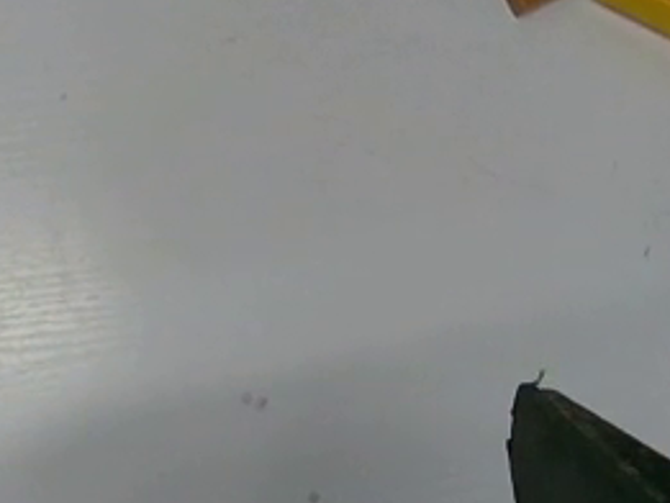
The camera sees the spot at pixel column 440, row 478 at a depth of 36.7 centimeters.
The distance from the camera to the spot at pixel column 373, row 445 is 36.2 centimeters.
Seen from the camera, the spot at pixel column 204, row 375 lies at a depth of 35.0 centimeters.
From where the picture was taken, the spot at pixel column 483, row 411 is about 37.4 centimeters away.
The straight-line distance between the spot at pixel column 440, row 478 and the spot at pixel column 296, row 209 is 11.1 centimeters.
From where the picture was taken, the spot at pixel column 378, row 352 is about 36.6 centimeters away.
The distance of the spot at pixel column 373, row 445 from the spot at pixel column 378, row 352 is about 3.3 centimeters.
